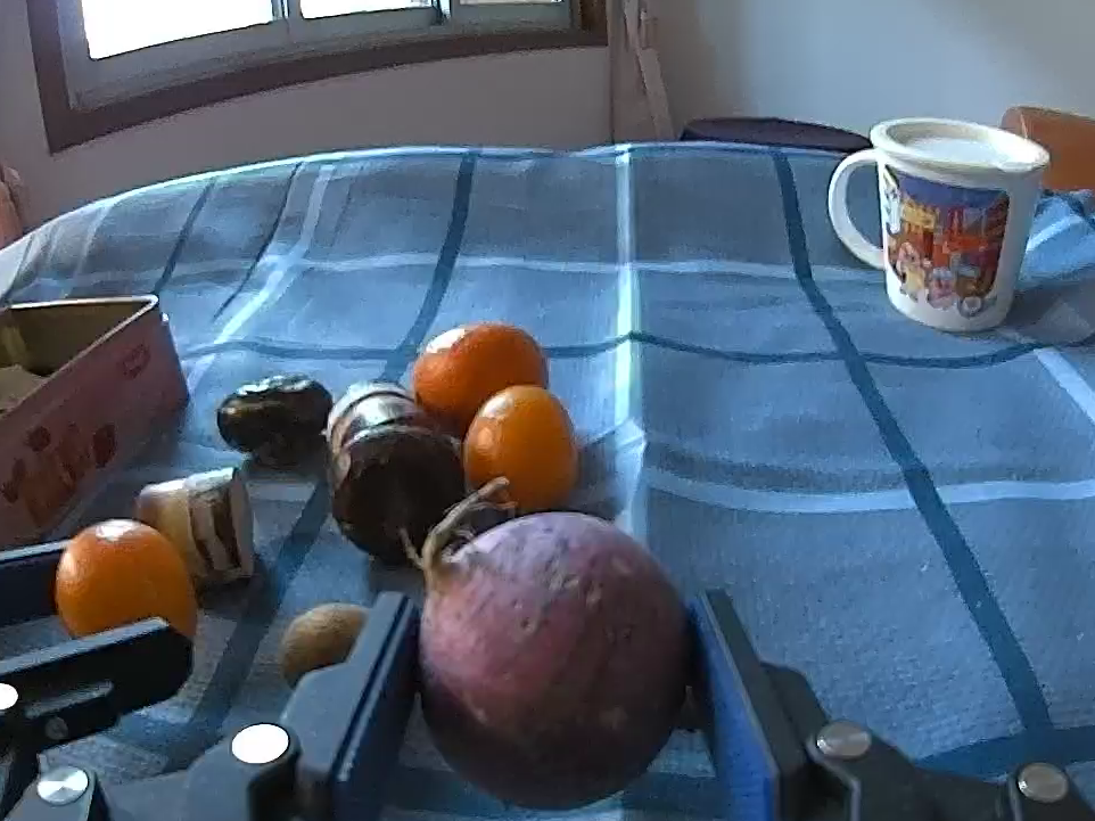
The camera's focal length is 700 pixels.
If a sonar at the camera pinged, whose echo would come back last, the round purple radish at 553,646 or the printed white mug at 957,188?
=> the printed white mug
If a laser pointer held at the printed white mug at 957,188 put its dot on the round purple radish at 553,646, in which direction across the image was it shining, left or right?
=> left
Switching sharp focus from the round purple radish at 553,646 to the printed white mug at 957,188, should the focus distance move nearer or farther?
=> farther
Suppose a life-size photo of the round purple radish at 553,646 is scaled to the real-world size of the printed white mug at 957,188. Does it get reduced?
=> no
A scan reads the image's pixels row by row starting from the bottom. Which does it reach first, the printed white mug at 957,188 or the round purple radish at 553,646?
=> the round purple radish
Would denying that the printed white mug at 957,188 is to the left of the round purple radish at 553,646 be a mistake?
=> no
